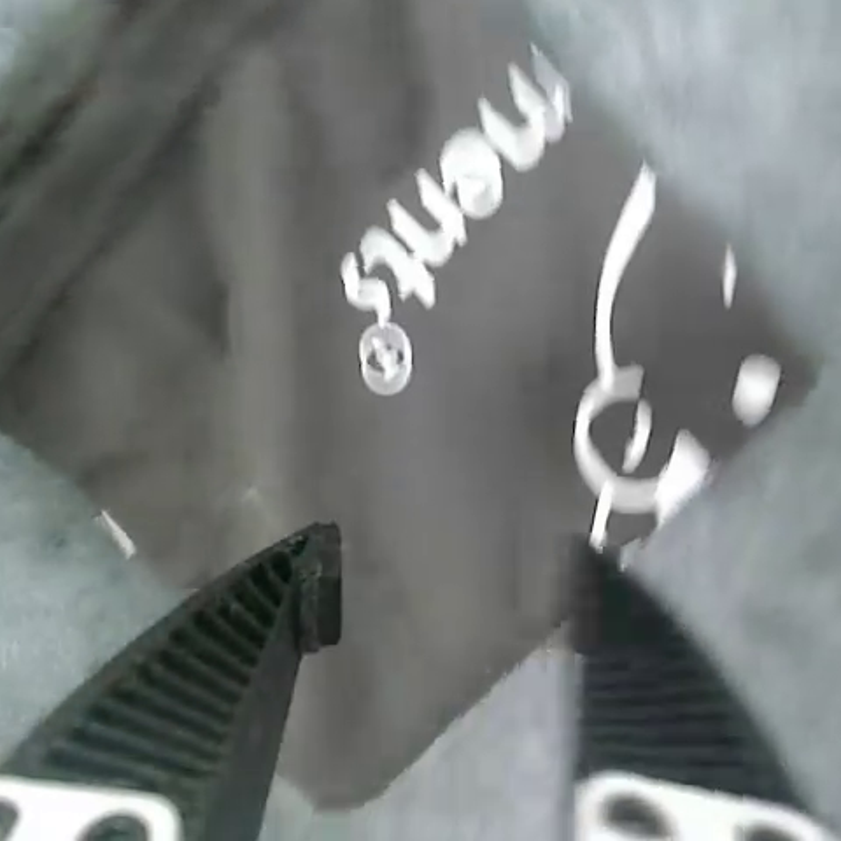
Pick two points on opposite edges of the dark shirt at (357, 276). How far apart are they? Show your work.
True size ≈ 15.5 cm
Opposite edges: (110, 514), (566, 76)
Apparent size = √((566 - 110)² + (514 - 76)²) = 632 px
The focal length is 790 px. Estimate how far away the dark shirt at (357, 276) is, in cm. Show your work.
Depth = focal length × true size / apparent size = 790 × 15.5 / 632 = 19.4 cm
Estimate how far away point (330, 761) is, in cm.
20.8
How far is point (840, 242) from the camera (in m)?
0.186
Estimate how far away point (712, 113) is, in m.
0.181
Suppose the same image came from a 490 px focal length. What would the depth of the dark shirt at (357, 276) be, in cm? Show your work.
Depth = focal length × true size / apparent size = 490 × 15.5 / 632 = 12.0 cm
